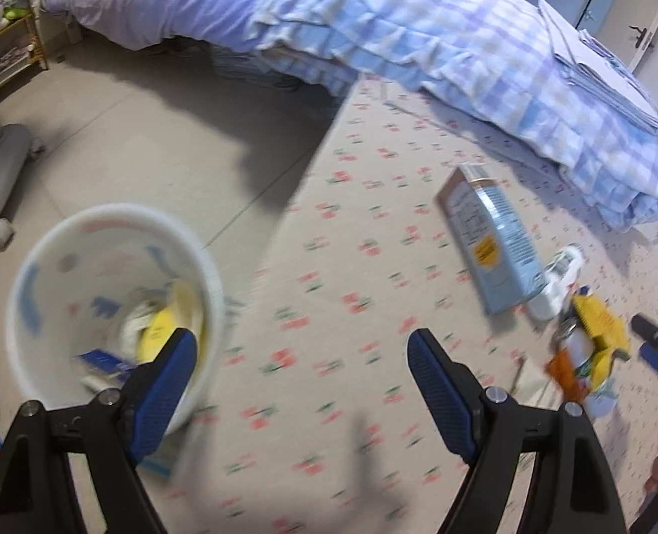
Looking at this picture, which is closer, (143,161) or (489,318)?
(489,318)

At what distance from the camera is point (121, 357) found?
30.0cm

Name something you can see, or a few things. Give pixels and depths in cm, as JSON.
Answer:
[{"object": "carton", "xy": [494, 243], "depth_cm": 21.0}, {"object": "white bin", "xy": [63, 248], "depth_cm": 19.0}]

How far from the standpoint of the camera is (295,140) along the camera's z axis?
0.70 metres

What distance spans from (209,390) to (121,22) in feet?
3.40

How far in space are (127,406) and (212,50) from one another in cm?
94.4

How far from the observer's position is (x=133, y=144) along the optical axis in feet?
1.98

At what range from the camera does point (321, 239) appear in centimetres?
22.4

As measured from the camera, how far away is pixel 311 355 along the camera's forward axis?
18.6 cm

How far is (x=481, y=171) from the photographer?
0.23m

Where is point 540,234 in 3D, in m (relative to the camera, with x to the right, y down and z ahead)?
(0.244, -0.033, 0.291)

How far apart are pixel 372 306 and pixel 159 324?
212 mm

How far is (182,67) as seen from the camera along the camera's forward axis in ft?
2.54

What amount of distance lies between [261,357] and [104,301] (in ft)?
0.79

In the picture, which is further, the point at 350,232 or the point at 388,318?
the point at 350,232

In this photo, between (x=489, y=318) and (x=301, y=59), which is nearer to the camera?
(x=489, y=318)

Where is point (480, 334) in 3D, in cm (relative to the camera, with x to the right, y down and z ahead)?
(12.0, 5.4, 21.9)

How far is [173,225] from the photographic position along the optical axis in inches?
8.24
